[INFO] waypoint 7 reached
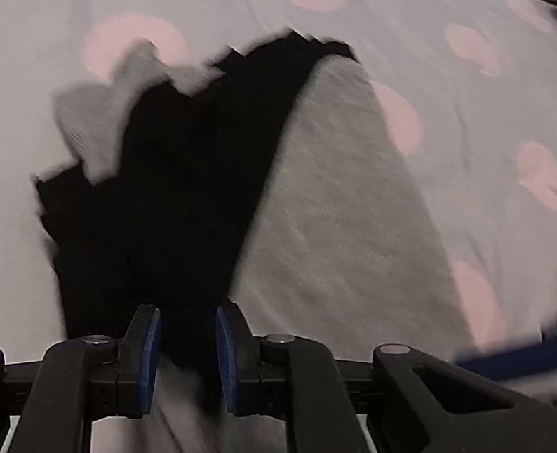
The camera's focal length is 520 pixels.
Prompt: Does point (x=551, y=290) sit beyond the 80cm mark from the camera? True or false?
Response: false

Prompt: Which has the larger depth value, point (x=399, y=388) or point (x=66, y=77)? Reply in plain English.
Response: Ranking point (x=399, y=388) and point (x=66, y=77) by depth, the farther comes out as point (x=66, y=77).

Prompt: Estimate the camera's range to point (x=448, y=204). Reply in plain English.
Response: Along the camera's viewing axis, point (x=448, y=204) is 34.8cm out.

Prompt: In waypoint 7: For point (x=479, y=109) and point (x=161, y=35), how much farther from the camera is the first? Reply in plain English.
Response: Behind point (x=161, y=35), at a greater camera distance, sits point (x=479, y=109), by 6.6cm.

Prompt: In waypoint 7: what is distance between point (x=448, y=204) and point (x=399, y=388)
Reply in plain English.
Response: The distance of point (x=448, y=204) from point (x=399, y=388) is about 28.4cm.

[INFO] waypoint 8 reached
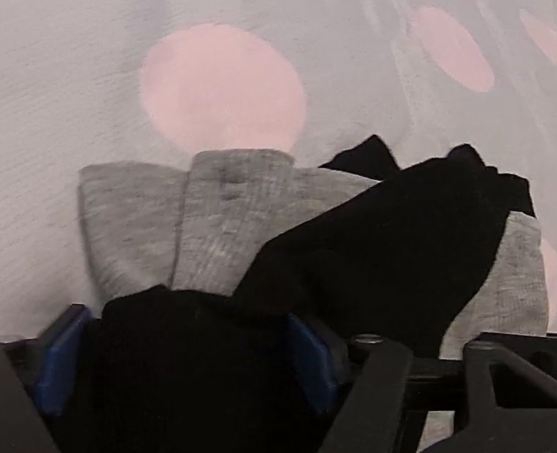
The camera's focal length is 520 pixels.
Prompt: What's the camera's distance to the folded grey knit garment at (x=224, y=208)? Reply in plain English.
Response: The folded grey knit garment at (x=224, y=208) sits 15.6cm from the camera.

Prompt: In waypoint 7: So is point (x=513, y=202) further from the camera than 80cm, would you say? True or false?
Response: false

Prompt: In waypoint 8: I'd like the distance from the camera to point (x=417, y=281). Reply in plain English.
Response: The z-distance from the camera to point (x=417, y=281) is 17.5cm.

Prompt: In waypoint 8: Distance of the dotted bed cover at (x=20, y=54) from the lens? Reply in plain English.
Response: The dotted bed cover at (x=20, y=54) is at a depth of 17.5cm.

